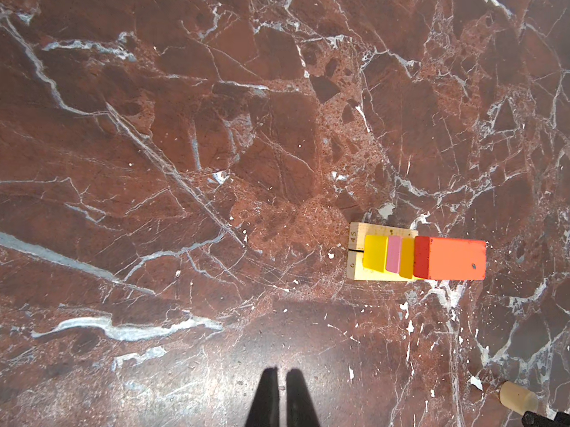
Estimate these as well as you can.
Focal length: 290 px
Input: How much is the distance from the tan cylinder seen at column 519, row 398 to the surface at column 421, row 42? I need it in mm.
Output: 414mm
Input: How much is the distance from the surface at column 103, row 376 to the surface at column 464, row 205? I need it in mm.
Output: 394mm
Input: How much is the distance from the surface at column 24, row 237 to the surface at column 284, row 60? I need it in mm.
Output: 234mm
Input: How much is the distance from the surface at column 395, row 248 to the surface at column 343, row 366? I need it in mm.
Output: 127mm
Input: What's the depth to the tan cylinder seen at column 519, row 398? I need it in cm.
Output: 35.6cm
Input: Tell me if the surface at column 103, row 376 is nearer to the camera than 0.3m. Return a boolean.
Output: true
